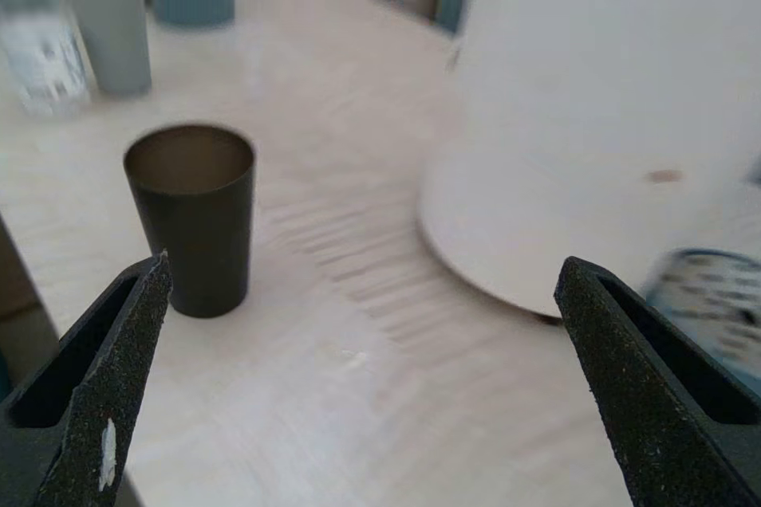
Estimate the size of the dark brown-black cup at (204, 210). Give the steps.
Real size ≈ 12.8 cm
Edge pixels: (177, 124), (236, 307)
Size in pixels = √((236 − 177)² + (307 − 124)²) = 192 px
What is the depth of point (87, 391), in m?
0.082
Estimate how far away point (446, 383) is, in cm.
34.5
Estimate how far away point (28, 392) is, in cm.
8.3
